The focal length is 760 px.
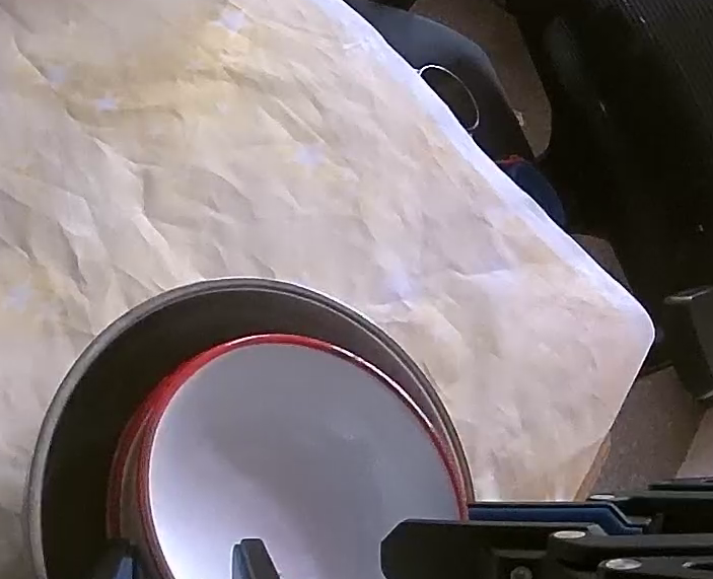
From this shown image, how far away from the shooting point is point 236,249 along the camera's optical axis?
0.259 meters

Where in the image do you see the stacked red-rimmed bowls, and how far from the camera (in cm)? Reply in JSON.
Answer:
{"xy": [280, 478], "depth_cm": 17.3}

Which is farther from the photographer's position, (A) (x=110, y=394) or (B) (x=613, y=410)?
(B) (x=613, y=410)

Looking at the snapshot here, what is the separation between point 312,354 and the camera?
18.2cm

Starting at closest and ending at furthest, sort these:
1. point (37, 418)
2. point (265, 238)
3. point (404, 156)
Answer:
1. point (37, 418)
2. point (265, 238)
3. point (404, 156)

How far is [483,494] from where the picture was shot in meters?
0.269

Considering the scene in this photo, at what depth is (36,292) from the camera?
0.212m

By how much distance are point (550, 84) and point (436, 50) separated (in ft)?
0.546

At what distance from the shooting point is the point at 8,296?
207mm

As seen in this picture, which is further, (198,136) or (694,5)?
(694,5)

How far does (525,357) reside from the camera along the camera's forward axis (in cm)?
30.8

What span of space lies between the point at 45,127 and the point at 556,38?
2.769 feet

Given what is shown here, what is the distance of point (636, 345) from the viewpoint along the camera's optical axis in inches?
13.85

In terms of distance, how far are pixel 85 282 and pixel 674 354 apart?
44.0cm

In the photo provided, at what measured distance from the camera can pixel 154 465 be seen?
0.150 metres

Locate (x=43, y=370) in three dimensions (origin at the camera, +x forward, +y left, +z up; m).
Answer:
(0.205, 0.090, -0.023)

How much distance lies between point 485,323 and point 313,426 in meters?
0.144

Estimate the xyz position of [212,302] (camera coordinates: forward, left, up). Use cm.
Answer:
(18.3, 3.5, -0.3)
